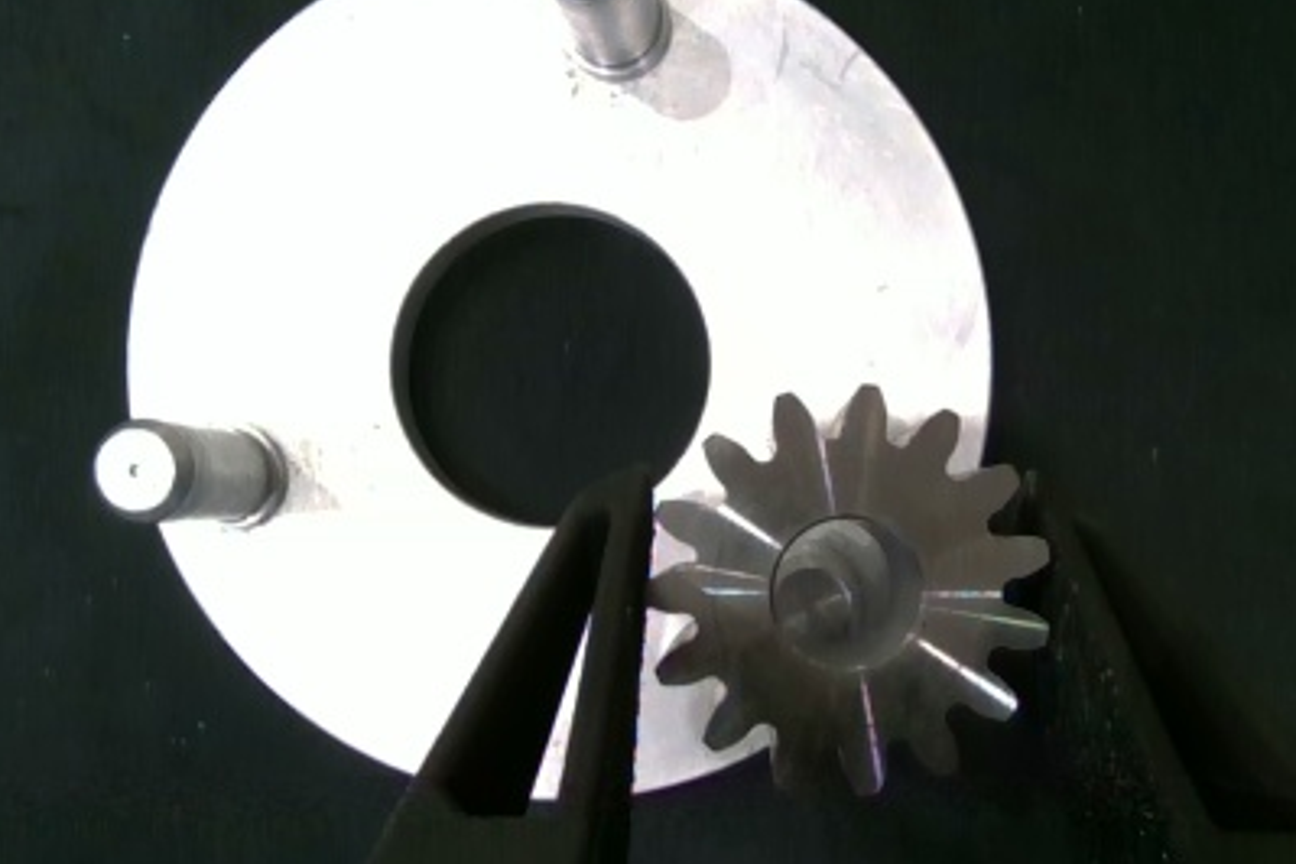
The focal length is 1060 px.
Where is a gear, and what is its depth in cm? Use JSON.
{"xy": [849, 573], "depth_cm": 10.9}
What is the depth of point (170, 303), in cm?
16.7
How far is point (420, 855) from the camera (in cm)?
7.2
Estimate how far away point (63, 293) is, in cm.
17.4
